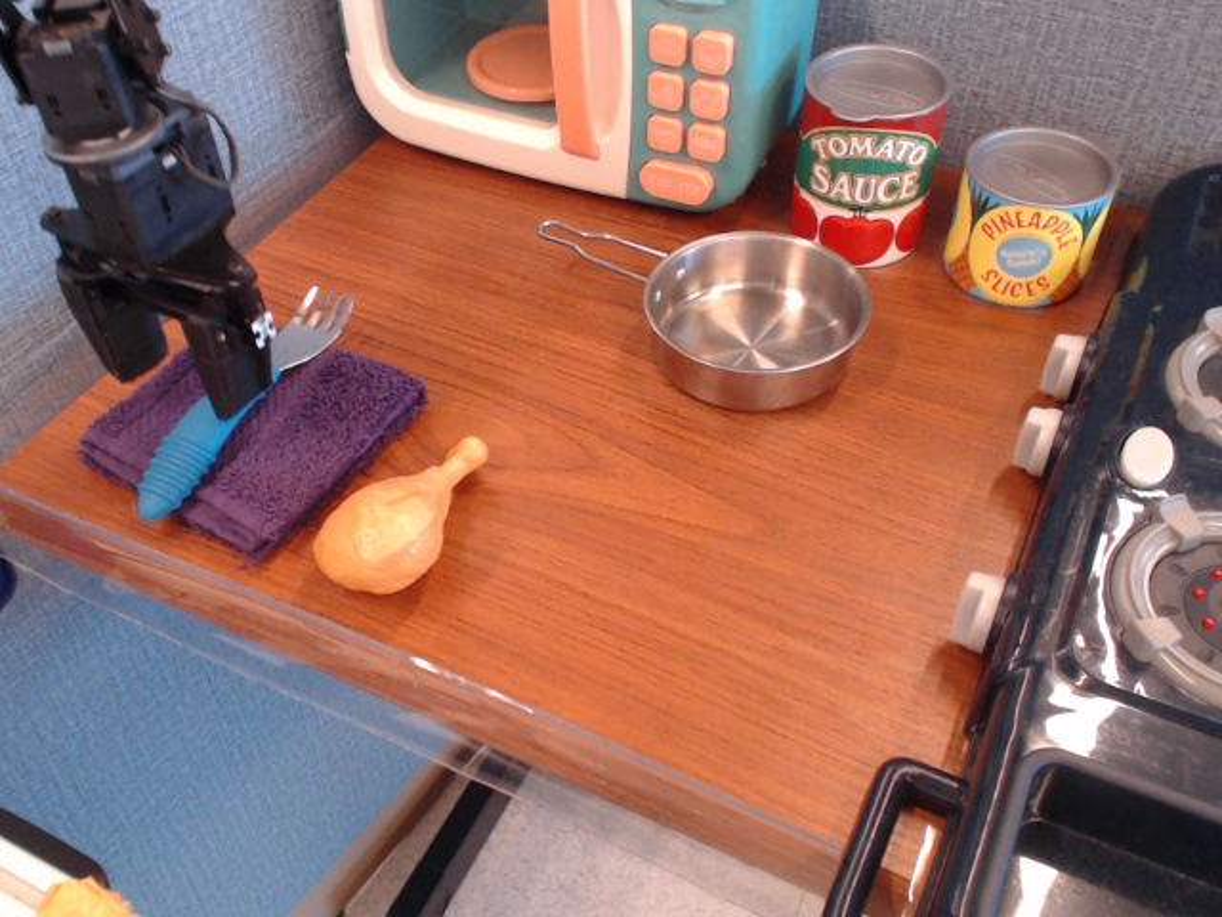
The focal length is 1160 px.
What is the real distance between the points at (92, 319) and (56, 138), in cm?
8.4
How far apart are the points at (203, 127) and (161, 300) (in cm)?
6.6
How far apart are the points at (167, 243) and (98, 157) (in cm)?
4.3
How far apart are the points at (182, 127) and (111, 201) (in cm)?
3.6
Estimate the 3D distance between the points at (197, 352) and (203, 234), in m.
0.044
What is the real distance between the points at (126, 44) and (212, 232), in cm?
7.5
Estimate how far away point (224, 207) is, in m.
0.435
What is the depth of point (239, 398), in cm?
44.8
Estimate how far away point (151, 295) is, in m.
0.433
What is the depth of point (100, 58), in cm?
36.8
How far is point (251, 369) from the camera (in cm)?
44.9
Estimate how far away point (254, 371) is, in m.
0.451
